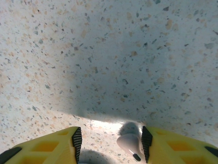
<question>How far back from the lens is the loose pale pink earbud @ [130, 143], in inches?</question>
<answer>3.6 in</answer>
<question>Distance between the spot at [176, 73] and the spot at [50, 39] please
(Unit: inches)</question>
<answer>3.6 in</answer>
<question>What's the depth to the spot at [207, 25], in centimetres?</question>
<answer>7.4 cm</answer>
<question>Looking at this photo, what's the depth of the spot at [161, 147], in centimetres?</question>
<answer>6.1 cm</answer>
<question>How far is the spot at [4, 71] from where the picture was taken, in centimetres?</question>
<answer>11.5 cm</answer>
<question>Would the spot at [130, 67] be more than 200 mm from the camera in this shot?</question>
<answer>no</answer>
